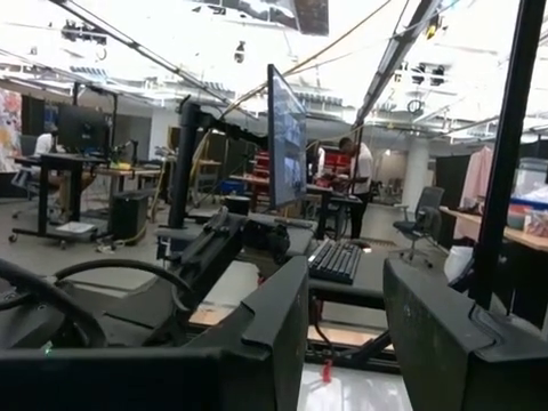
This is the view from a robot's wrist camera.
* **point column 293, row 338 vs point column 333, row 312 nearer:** Point column 293, row 338.
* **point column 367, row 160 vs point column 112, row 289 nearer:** Point column 112, row 289.
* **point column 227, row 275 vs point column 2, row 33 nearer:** Point column 227, row 275.
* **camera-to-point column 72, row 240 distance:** 4.11 meters.
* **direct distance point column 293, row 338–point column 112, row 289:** 3.34 meters.
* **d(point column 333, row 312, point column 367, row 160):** 2.07 meters.
